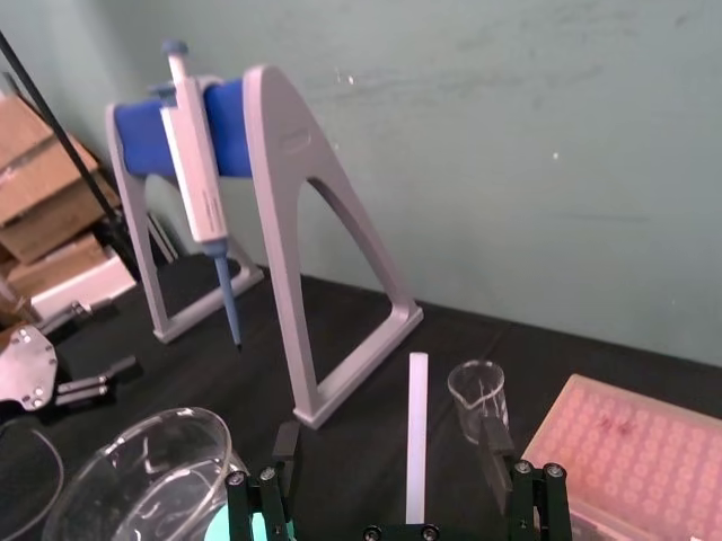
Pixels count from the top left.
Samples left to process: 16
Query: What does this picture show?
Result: It shows a robot gripper over a black-covered table with a pipette hanging on a stand, some clear glassware and a pinkish box, in front of a grey-green wall.
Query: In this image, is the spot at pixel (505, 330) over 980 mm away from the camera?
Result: no
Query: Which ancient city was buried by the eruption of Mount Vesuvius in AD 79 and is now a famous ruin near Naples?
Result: The city was Pompeii.
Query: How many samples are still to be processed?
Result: 16 samples
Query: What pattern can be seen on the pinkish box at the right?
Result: Rows of small circles
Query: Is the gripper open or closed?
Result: The gripper is open.
